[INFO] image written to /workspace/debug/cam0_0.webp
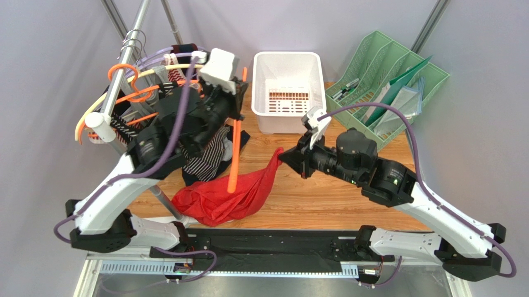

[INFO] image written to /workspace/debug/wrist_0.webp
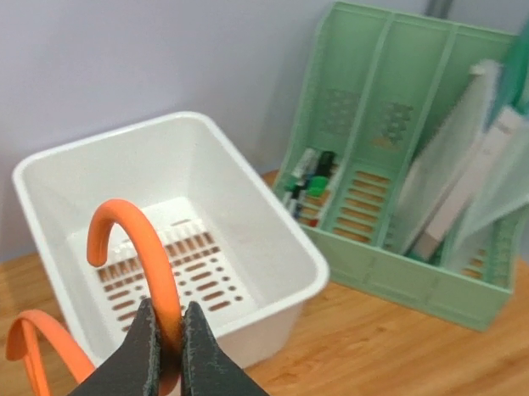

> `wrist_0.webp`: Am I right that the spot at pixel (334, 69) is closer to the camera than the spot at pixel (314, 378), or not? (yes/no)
no
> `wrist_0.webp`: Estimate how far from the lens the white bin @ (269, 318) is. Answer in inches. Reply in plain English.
The range from the camera to the white bin @ (269, 318) is 22.9 inches.
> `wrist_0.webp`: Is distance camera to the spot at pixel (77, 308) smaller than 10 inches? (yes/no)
no
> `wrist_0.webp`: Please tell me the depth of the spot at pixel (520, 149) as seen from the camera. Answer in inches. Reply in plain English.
The spot at pixel (520, 149) has a depth from the camera of 29.1 inches.
